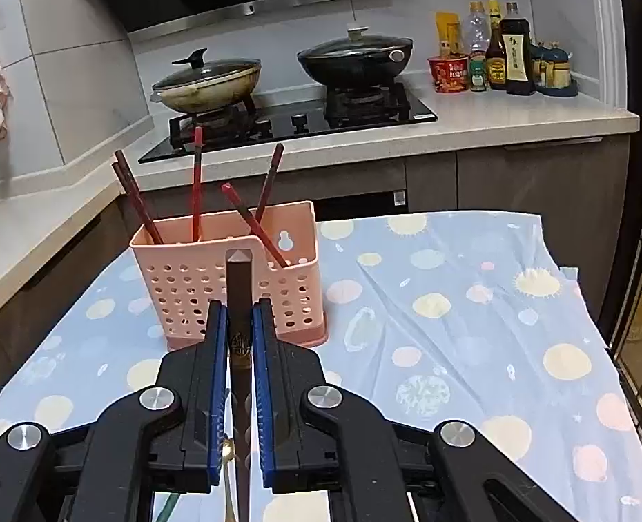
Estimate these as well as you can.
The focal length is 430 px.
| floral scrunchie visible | false |
| the surface at (74, 141) observed depth | 95.7 cm |
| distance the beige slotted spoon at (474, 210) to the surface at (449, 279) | no beige slotted spoon in view |
| the surface at (134, 356) depth value | 46.6 cm |
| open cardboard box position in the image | not found |
| dark chopstick position in the image | (237, 291) |
